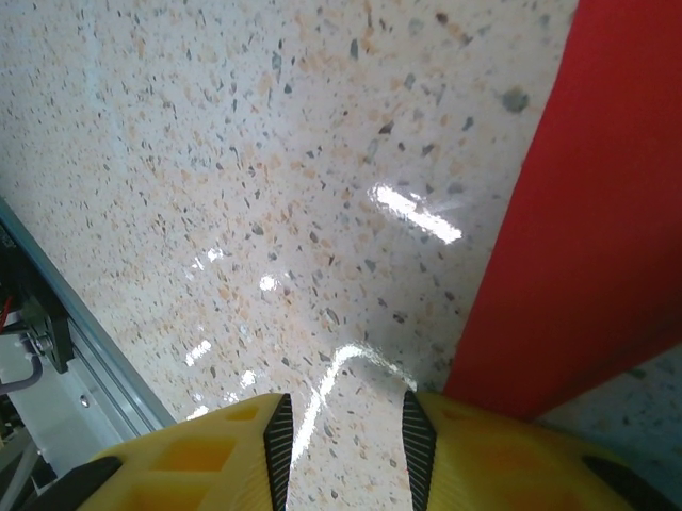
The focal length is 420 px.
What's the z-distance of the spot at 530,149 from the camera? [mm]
Somewhere near 61 mm.

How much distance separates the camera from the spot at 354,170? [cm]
About 8.4 cm.

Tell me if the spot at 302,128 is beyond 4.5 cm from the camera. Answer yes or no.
yes

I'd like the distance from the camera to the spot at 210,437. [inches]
Depth: 2.7 in.

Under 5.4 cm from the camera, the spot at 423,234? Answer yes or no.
no

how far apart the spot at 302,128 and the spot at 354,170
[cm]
It's about 1.6 cm.

